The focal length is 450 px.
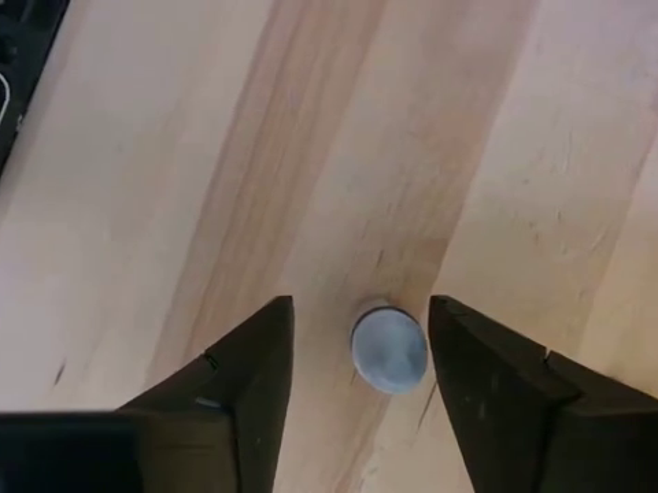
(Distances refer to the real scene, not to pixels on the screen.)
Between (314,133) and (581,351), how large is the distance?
0.10 m

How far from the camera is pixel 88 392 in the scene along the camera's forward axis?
0.14 m

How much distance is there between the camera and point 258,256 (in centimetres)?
13.6

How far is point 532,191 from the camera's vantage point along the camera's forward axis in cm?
13.2

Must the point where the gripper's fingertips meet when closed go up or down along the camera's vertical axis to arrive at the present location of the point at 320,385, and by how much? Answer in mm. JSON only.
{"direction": "down", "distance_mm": 23}

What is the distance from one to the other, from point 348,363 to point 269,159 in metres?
0.07

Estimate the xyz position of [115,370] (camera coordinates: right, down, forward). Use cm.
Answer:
(-6.6, 3.8, 13.7)

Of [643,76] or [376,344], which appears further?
[643,76]

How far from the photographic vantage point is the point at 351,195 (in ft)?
0.44

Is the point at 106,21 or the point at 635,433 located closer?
the point at 635,433

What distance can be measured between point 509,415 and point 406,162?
0.271ft

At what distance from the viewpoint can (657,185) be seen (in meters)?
0.13

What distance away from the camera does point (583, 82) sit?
0.435 ft

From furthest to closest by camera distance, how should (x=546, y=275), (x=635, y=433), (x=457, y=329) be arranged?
(x=546, y=275), (x=457, y=329), (x=635, y=433)

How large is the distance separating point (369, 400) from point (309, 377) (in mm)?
19

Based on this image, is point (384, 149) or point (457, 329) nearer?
point (457, 329)

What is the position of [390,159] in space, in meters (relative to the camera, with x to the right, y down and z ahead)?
(0.018, -0.026, 0.135)

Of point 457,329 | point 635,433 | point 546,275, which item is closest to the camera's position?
point 635,433

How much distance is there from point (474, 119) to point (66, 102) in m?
0.13

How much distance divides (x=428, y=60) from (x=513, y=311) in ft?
0.26

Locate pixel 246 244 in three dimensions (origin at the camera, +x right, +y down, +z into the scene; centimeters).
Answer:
(-2.5, -0.1, 13.6)

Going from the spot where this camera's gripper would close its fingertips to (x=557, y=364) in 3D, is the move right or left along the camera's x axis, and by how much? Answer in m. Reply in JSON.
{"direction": "right", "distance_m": 0.026}

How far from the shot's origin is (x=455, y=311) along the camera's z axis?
0.10 metres

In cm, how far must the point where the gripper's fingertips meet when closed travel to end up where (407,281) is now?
2.8

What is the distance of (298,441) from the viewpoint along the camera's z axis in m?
0.13

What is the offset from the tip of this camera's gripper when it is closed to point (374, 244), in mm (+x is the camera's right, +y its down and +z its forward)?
(3, -19, 25)

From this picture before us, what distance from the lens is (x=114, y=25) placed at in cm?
14.1
